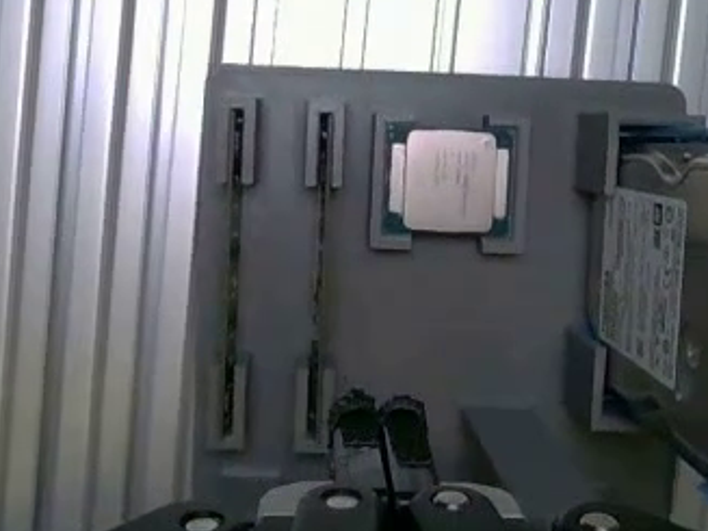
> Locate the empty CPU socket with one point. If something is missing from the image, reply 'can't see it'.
can't see it
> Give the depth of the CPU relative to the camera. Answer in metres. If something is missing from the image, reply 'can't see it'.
0.353 m.
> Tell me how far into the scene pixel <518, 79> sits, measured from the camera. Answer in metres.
Somewhere near 0.363 m.
